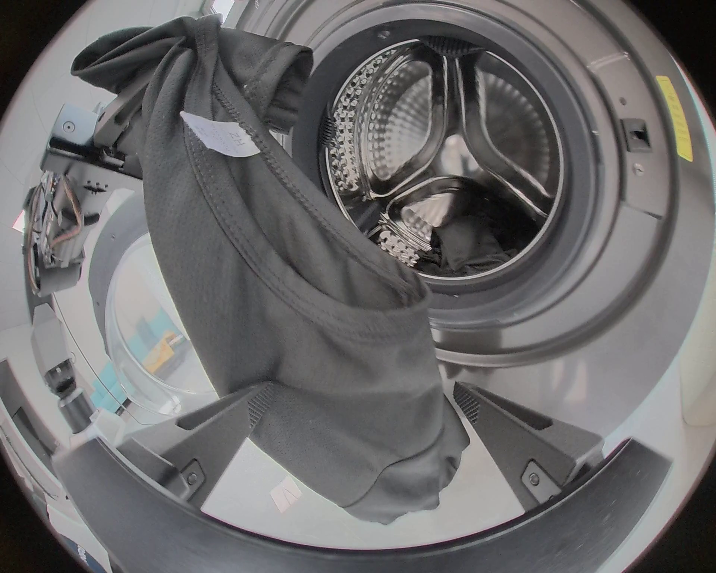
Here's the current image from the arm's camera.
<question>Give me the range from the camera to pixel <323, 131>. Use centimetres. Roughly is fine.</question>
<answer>Maybe 22 centimetres.</answer>
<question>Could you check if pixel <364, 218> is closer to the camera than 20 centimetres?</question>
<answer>No.</answer>
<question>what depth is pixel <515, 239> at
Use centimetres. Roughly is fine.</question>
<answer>About 30 centimetres from the camera.</answer>
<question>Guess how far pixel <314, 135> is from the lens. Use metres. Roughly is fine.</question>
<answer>I'd estimate 0.21 metres.</answer>
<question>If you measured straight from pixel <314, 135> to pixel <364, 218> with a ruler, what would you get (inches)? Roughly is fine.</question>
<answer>10 inches or so.</answer>
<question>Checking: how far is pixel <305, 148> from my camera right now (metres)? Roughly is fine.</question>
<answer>0.21 metres.</answer>
